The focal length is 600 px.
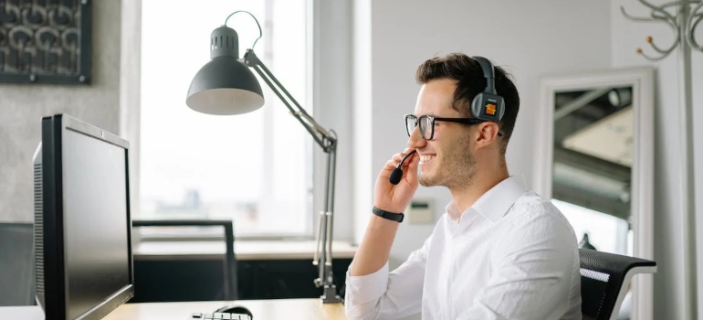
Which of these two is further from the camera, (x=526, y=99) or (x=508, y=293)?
(x=526, y=99)

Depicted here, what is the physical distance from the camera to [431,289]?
1363 mm

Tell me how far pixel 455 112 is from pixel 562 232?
13.9 inches

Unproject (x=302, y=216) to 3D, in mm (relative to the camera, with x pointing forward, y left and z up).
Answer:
(2779, 227, -260)

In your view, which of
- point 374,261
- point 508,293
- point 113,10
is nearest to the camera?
point 508,293

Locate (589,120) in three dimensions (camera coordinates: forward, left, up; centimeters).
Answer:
(243, -96, 16)

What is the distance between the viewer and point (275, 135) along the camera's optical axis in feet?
9.05

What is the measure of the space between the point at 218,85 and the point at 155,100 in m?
1.25

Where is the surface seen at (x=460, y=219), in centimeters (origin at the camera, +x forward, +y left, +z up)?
(131, -24, -13)

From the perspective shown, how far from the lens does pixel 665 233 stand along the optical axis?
2.33 m

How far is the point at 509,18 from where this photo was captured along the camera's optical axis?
8.24ft

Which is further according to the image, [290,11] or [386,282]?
[290,11]

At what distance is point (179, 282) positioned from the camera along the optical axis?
2414 millimetres

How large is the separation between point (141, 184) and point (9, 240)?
961 millimetres

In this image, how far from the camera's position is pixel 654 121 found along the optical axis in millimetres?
2344

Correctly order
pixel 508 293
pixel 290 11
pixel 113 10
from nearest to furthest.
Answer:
pixel 508 293
pixel 113 10
pixel 290 11

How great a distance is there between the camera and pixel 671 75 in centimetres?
228

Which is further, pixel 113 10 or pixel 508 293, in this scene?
pixel 113 10

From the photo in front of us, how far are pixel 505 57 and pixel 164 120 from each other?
4.96 feet

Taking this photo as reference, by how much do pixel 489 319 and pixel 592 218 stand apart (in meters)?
1.51

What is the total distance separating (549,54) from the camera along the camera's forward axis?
2541 millimetres

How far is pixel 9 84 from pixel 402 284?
1750 millimetres

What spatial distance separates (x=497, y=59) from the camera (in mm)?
2496
